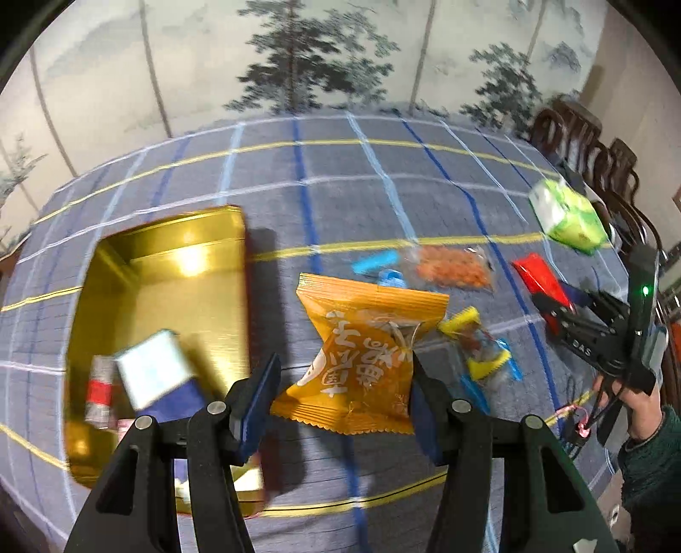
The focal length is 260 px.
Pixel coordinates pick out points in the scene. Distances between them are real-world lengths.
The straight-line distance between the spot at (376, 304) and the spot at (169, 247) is 23.4 cm.
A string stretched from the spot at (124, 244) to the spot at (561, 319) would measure 44.3 cm.
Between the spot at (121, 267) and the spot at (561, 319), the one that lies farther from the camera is the spot at (121, 267).
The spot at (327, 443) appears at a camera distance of 16.2 cm.
